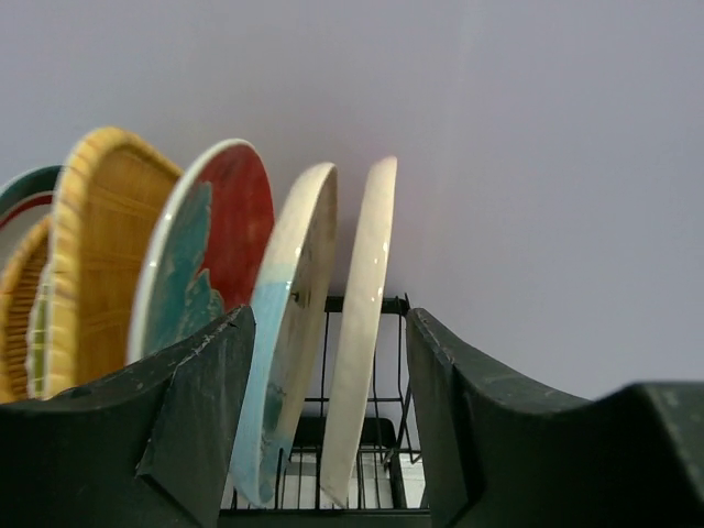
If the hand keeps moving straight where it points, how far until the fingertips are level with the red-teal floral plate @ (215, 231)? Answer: around 10.7 cm
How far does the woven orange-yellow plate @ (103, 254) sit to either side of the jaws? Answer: 12.1 cm to the left
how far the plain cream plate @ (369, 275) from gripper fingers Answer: around 3.8 cm
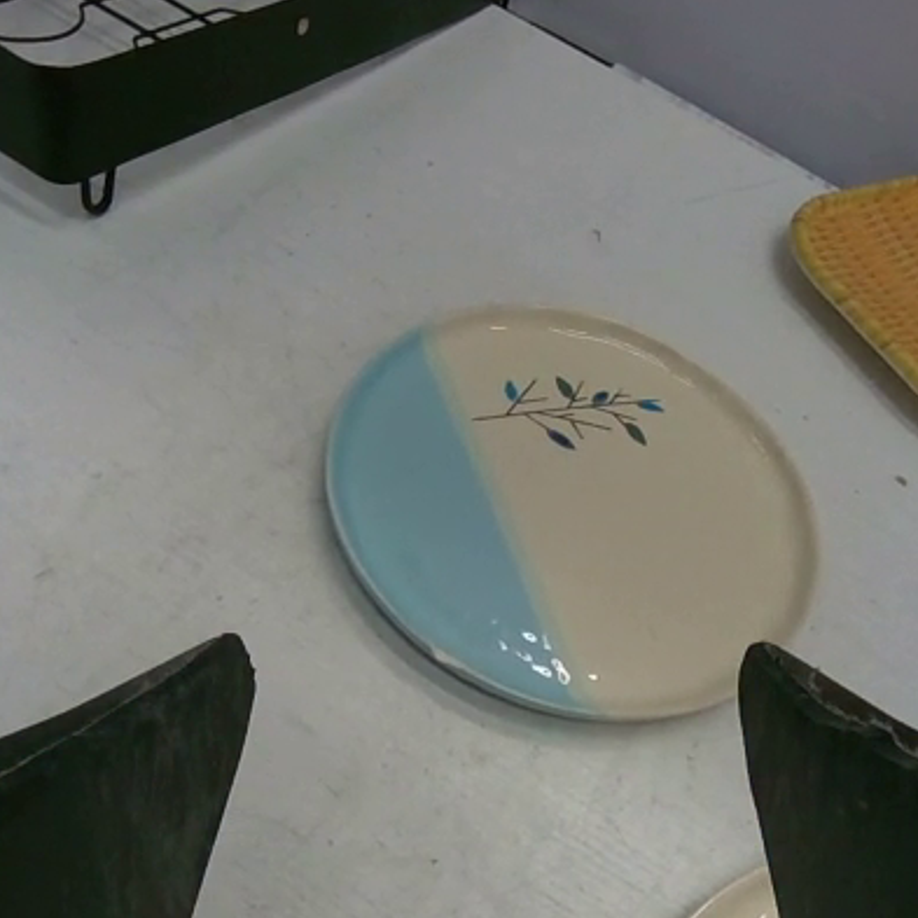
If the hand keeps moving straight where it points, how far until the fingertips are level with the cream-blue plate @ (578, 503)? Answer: around 17.5 cm
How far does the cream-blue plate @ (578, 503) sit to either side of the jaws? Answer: 2.4 cm to the right
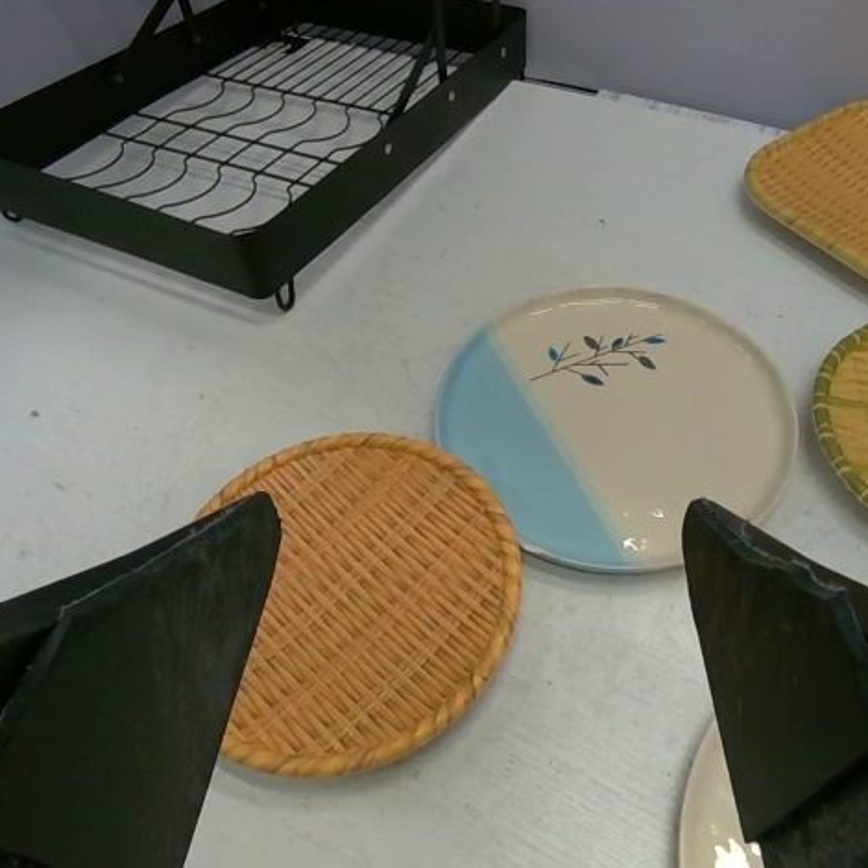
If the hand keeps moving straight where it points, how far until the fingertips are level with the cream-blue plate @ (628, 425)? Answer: around 18.9 cm
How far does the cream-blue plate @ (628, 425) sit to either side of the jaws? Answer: 7.5 cm to the right
